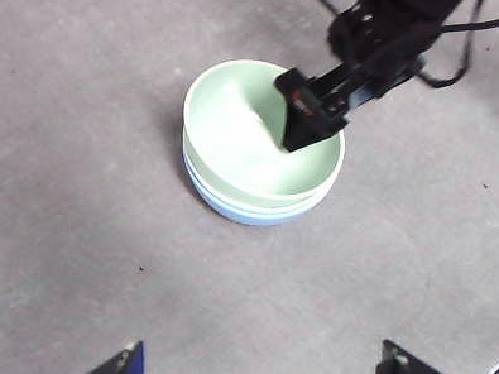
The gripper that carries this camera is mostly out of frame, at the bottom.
Compute the lateral displacement of the green bowl seen at 234,113 from the center of the fingertips.
A) left by 1.0 inches
B) right by 1.0 inches
Answer:
A) left by 1.0 inches
how far ahead along the gripper direction is the green bowl seen at 234,113
A) 15.9 inches
B) 7.2 inches
Answer:
A) 15.9 inches
